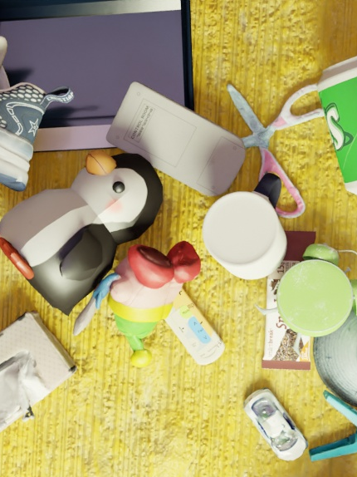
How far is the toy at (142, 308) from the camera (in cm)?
82.1
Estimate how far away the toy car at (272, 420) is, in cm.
85.9
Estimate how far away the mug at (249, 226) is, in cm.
81.7
